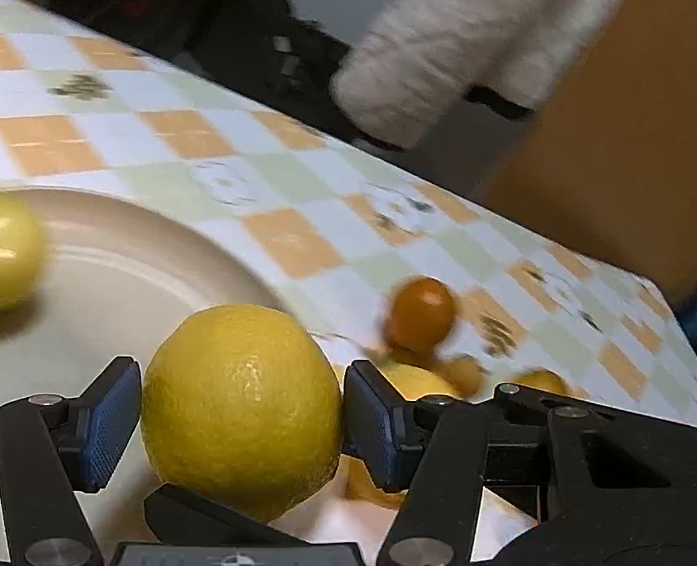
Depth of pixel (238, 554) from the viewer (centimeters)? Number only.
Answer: 6.3
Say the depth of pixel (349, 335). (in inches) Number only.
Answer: 13.6
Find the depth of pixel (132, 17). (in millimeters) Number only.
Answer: 1151
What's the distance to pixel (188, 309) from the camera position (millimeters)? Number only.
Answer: 279
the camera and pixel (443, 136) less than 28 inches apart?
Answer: no
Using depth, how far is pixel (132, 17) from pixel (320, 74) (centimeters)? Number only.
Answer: 45.9
